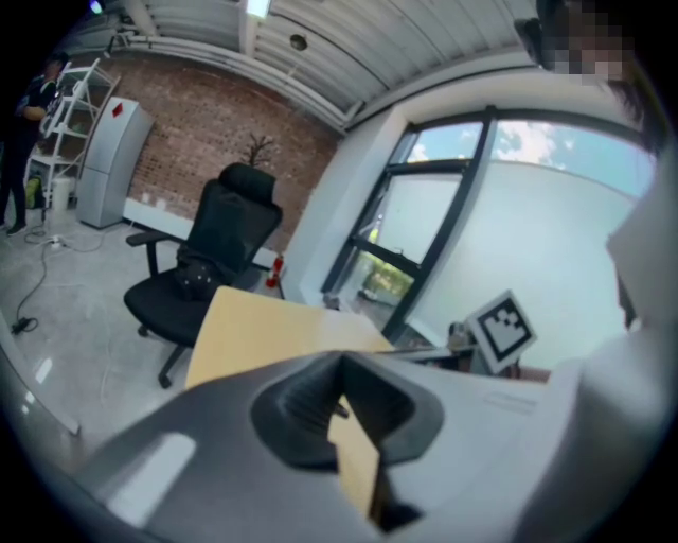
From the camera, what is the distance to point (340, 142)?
7.352 feet

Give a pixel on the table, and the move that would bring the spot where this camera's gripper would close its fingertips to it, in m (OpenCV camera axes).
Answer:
(255, 328), offset (-0.220, 0.089, 0.252)

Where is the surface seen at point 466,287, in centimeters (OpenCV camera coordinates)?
(71.4, 9.3, 76.6)

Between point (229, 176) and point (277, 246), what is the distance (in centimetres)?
179.4

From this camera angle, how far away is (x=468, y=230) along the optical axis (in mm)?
824

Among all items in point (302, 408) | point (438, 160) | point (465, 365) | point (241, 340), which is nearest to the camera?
point (302, 408)

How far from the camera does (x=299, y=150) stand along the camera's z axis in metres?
2.03

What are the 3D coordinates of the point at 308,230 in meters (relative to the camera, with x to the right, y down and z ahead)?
(-0.395, -0.512, 1.940)

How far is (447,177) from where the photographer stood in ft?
3.31

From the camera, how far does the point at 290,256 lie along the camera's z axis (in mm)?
2236

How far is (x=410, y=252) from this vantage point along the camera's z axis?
116.1 cm

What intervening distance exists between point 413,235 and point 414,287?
19.17 inches

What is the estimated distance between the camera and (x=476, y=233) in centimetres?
78.4

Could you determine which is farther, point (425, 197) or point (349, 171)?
point (349, 171)

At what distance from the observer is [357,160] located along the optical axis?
150.5cm

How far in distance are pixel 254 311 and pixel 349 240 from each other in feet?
4.46

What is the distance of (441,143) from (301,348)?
194.8cm

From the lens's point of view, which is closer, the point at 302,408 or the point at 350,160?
the point at 302,408
